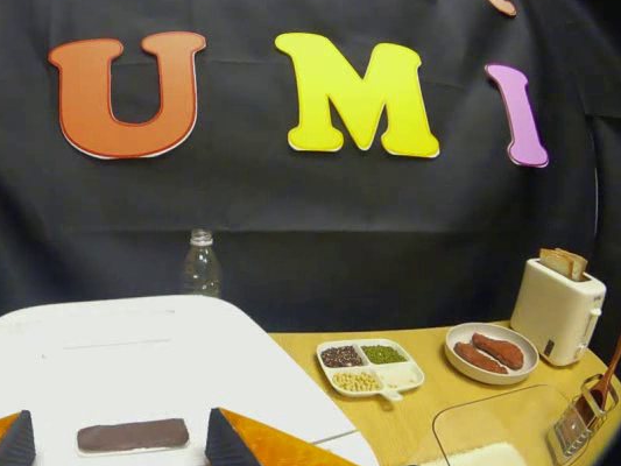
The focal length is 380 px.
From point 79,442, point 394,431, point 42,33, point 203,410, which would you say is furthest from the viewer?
point 42,33

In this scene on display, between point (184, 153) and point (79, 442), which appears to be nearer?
point (79, 442)

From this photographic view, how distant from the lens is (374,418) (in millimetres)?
410

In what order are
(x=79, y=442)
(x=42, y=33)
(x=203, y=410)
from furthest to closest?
(x=42, y=33), (x=203, y=410), (x=79, y=442)

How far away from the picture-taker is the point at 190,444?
0.136 metres

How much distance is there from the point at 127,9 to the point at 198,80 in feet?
0.801

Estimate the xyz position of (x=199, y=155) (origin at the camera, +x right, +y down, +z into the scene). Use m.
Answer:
(-0.197, -0.165, 0.658)

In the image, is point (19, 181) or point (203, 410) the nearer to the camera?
point (203, 410)

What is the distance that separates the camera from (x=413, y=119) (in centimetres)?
75.2

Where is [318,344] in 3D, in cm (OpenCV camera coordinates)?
(2.4, 20.7, 61.1)

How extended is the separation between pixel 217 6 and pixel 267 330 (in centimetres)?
76.6

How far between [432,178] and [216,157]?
0.456 meters

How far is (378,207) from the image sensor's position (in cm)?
76.2

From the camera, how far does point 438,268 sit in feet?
2.663

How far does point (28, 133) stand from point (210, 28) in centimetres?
44.2

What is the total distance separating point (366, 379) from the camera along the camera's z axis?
0.491 metres

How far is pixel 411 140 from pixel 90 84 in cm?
65.9

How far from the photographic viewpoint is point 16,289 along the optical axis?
1.872 feet

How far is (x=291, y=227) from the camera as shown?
28.41 inches

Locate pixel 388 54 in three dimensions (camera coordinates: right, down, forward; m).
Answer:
(0.218, -0.425, 0.729)

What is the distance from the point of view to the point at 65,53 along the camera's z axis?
0.553 metres

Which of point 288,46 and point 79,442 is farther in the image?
point 288,46

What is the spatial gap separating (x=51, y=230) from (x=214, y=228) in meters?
0.319
